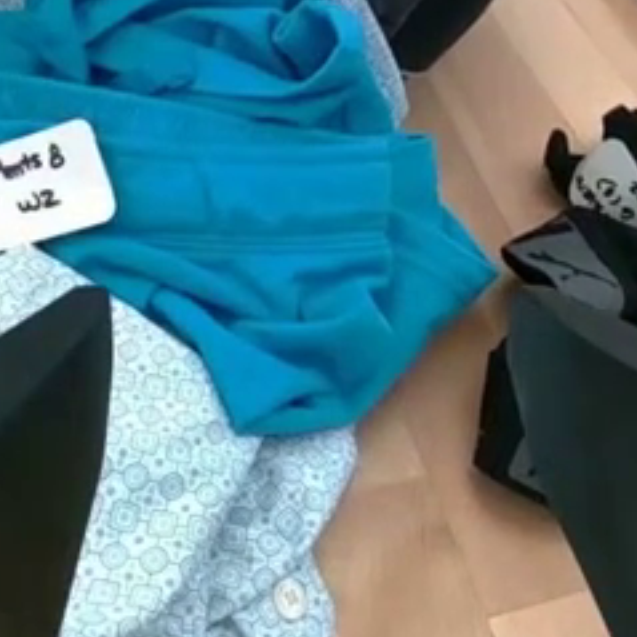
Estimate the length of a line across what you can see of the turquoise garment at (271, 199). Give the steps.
Physical size ≈ 18.1 cm
Edges: (18, 11), (440, 324)
Size in pixels = √((440 - 18)² + (324 - 11)²) = 525 px
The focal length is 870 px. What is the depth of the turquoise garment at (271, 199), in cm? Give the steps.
Distance from the camera = focal length × physical size / size in pixels = 870 × 18.1 / 525 = 30.0 cm
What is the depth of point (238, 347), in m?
0.26
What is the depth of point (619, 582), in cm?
8.3
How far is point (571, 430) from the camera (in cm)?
9.0
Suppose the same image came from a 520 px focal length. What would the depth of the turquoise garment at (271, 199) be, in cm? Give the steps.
Distance from the camera = focal length × physical size / size in pixels = 520 × 18.1 / 525 = 17.9 cm
